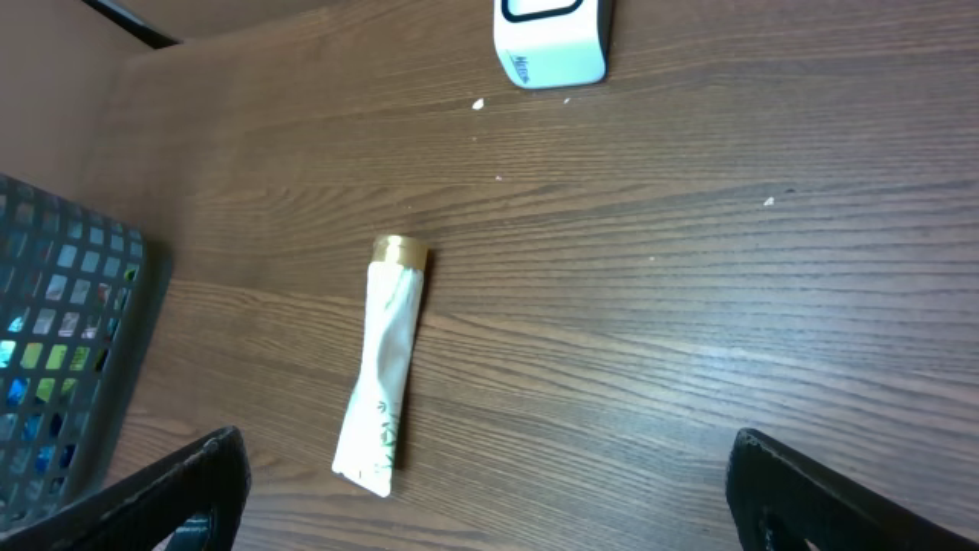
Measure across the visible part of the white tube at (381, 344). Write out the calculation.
Actual size ≈ 21.0 cm
Edge pixels: (360, 483), (399, 235)
Apparent size = √((399 − 360)² + (483 − 235)²) = 251 px
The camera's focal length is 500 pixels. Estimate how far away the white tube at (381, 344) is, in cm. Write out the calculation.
Depth = focal length × actual size ÷ apparent size = 500 × 21.0 ÷ 251 = 41.8 cm
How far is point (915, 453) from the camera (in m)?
0.277
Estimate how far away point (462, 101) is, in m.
0.493
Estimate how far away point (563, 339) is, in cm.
38.5
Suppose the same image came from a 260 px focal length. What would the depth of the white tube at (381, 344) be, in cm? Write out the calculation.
Depth = focal length × actual size ÷ apparent size = 260 × 21.0 ÷ 251 = 21.8 cm
